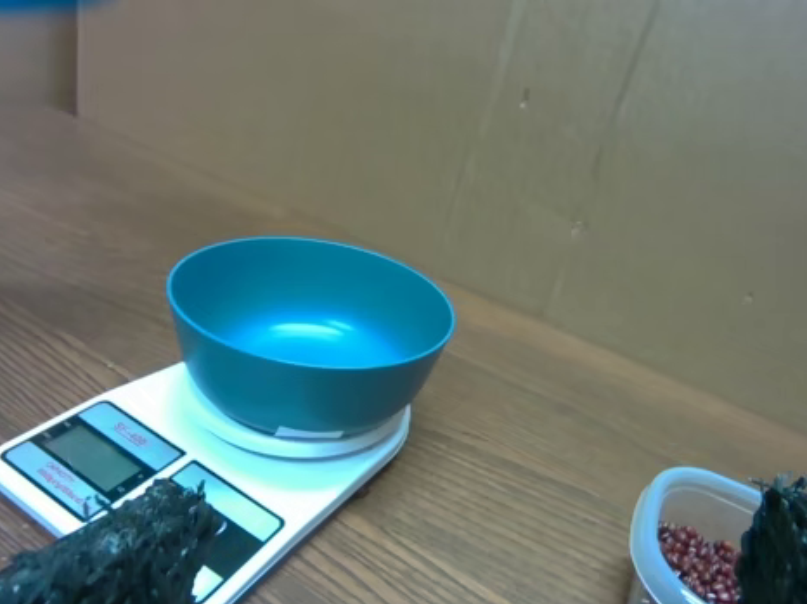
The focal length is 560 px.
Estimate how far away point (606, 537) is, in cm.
36.7
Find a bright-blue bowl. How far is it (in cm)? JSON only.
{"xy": [312, 322], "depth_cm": 41.2}
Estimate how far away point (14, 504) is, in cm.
27.6
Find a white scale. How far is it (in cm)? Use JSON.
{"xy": [148, 433], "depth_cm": 31.1}
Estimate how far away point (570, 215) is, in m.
0.614
